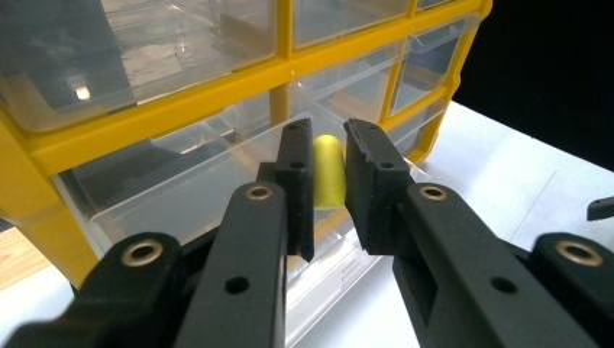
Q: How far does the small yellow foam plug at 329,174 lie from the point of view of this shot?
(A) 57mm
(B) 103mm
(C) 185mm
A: B
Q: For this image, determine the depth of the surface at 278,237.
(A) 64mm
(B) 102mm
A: A
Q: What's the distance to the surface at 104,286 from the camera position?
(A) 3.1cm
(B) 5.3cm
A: B
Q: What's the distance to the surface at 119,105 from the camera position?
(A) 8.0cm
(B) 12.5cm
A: B
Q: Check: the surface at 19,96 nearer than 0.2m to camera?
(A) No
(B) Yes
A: B
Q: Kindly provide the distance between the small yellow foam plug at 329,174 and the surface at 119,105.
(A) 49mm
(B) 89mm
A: B
